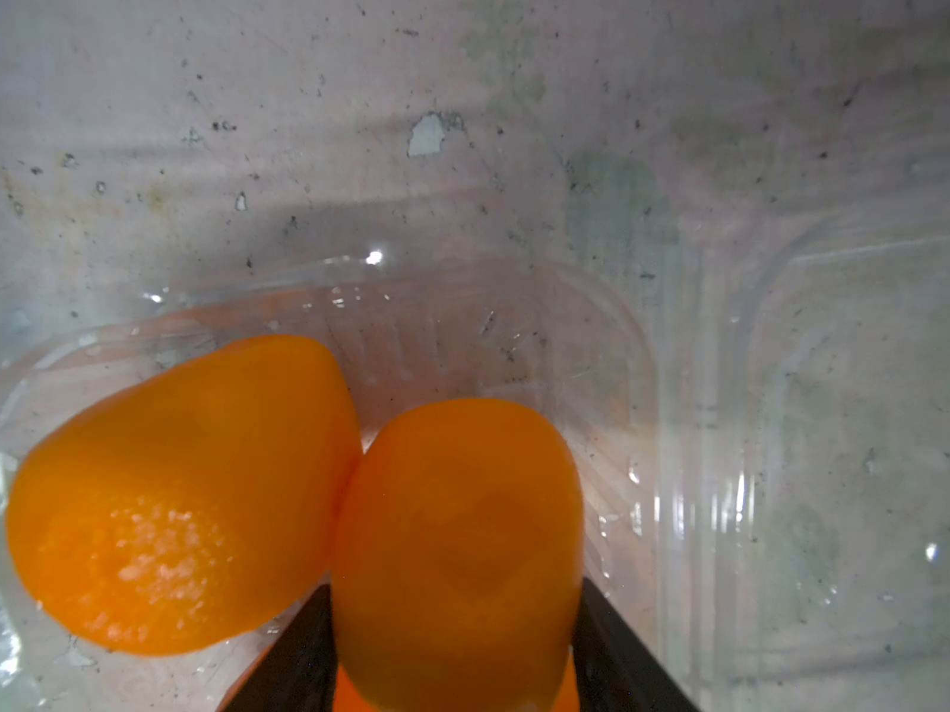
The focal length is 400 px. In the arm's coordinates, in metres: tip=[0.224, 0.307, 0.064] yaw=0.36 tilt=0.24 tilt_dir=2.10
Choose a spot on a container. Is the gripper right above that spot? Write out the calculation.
Container: at (658, 221)
Going straight down, the gripper lands at: (445, 594)
Offset right in the picture ~ 0.064 m
Offset up in the picture ~ 0.085 m
Picture right, in the arm's axes = (cos(yaw), sin(yaw)) = (cos(0.36), sin(0.36)) = (0.936, 0.352)
Picture up, in the arm's axes = (-sin(yaw), cos(yaw)) = (-0.352, 0.936)
Move = offset right * picture right + offset up * picture up = 0.064 * (0.936, 0.352) + 0.085 * (-0.352, 0.936) = (0.030, 0.102) m
Goal = tip + move = (0.224, 0.307) + (0.030, 0.102) = (0.254, 0.409) m
Distance to move = sqrt(0.030**2 + 0.102**2) = 0.106 m
Lined up (within 0.02 m)? 0.106 >= 0.02, so no
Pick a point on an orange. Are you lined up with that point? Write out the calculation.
Orange: at (175, 502)
Going straight down, the gripper lands at: (445, 594)
Offset right in the picture ~ -0.048 m
Offset up in the picture ~ 0.032 m
Picture right, in the arm's axes = (cos(yaw), sin(yaw)) = (cos(0.36), sin(0.36)) = (0.936, 0.352)
Picture up, in the arm's axes = (-sin(yaw), cos(yaw)) = (-0.352, 0.936)
Move = offset right * picture right + offset up * picture up = -0.048 * (0.936, 0.352) + 0.032 * (-0.352, 0.936) = (-0.056, 0.013) m
Goal = tip + move = (0.224, 0.307) + (-0.056, 0.013) = (0.168, 0.320) m
Distance to move = sqrt((-0.056)**2 + 0.013**2) = 0.057 m
Lined up (within 0.02 m)? 0.057 >= 0.02, so no
